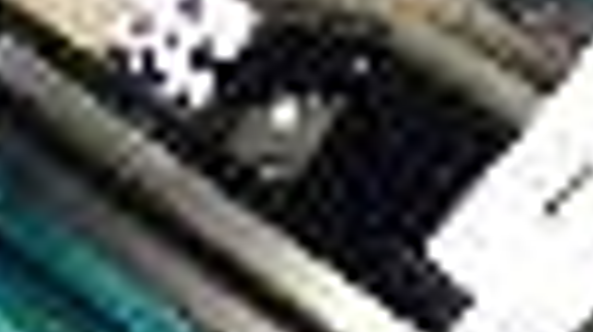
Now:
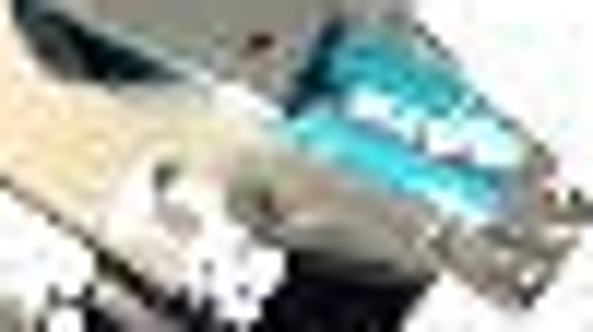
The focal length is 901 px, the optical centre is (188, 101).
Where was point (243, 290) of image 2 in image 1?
[194, 49]
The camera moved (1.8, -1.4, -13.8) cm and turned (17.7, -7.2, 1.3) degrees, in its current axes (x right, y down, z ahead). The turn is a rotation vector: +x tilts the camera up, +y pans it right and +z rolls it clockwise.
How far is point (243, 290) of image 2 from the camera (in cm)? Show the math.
In image 1: (194, 49)
Lens distortion: small
Corrected for the turn = (194, 49) rotated by (-17.7, 7.2, -1.3) degrees = (313, 332)
Shift in x = 313 - 243 = 70 px
Pixels from centre = 313 - 188 = 125 px
Depth = (focal length · move right - pixels from centre · move ahead) / shift = (901 · 1.8 - 125 · (-13.8)) / 70 = (1621.8 - (-1725)) / 70 = 3346.8 / 70 = 47.8 cm
